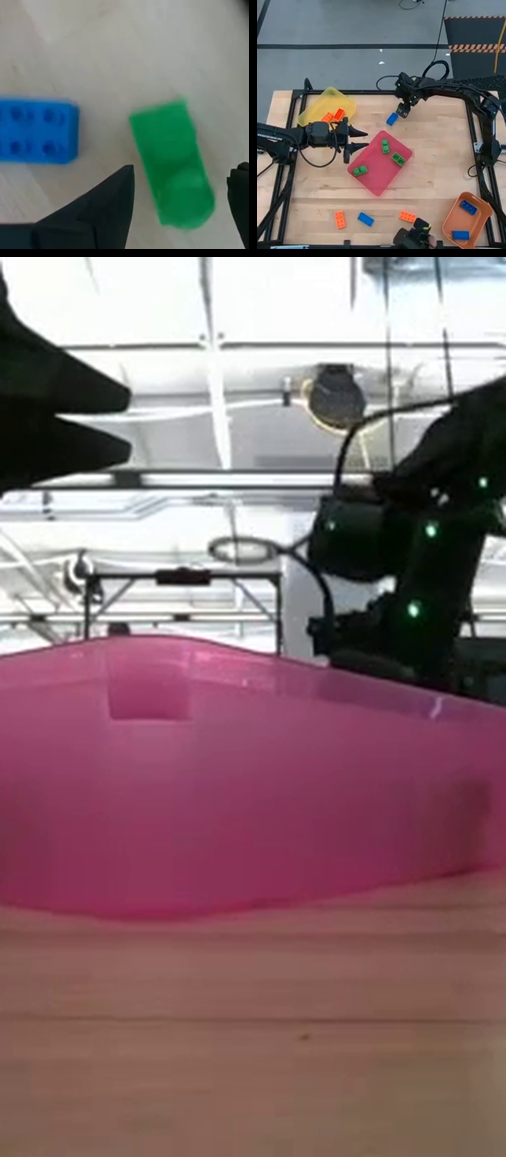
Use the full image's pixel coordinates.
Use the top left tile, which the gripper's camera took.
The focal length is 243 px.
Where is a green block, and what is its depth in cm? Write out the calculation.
Position in the image: (172, 172)
Edge pixels: (146, 175), (201, 159)
Span in the image = sqrt((201 - 146)^2 + (175 - 159)^2) = 57 px
True span ≈ 3.3 cm
Distance = focal length * true span / span in the image = 243 * 3.3 / 57 = 14.1 cm
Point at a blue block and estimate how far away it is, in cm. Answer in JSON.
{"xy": [9, 129], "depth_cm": 11.8}
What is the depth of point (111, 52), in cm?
14.0
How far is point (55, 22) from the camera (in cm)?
13.8
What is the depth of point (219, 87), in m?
0.143
